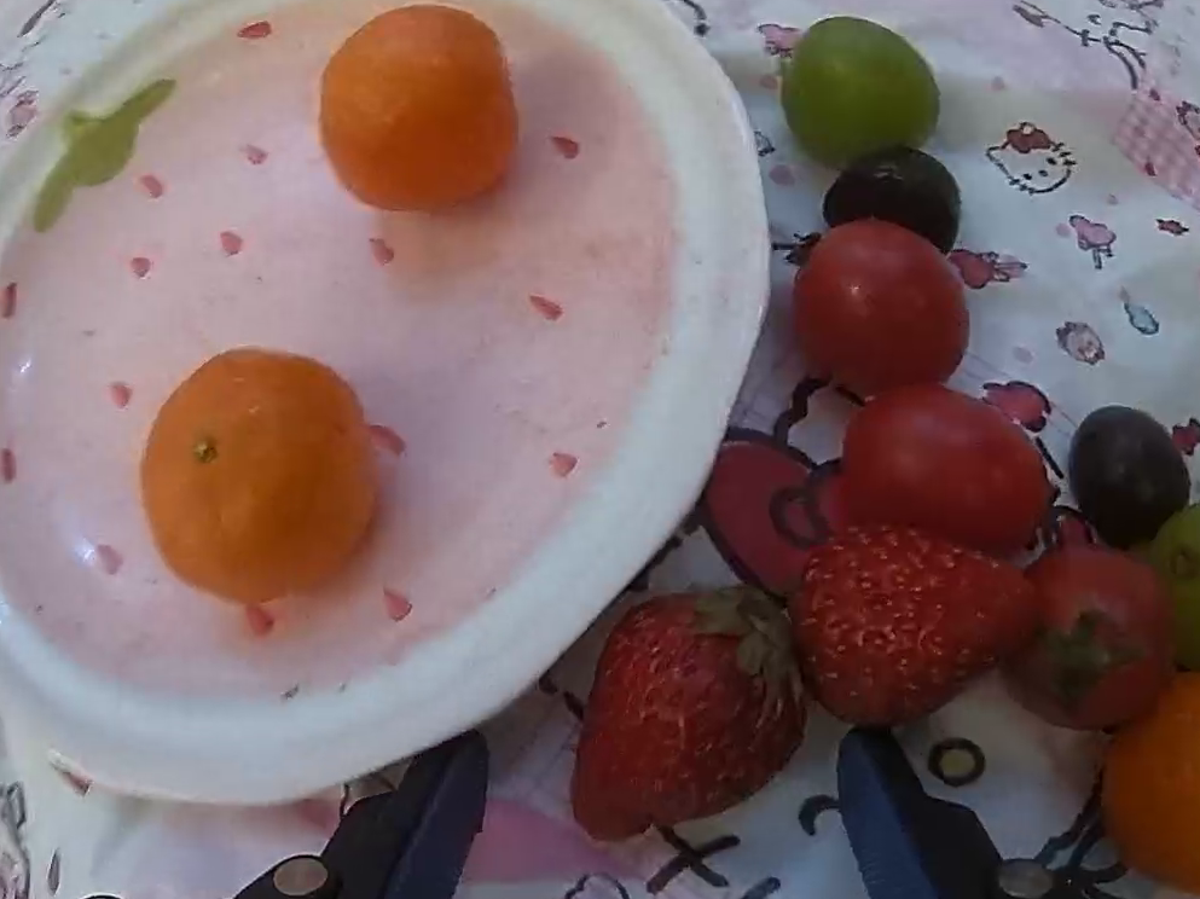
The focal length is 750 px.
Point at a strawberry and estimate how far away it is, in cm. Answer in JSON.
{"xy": [691, 718], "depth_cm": 9.9}
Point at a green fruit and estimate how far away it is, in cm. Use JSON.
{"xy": [859, 91], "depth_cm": 11.9}
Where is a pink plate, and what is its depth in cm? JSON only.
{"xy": [544, 347], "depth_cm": 13.8}
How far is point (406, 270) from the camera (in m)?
0.141
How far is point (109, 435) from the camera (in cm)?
13.2
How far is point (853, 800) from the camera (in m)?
0.103
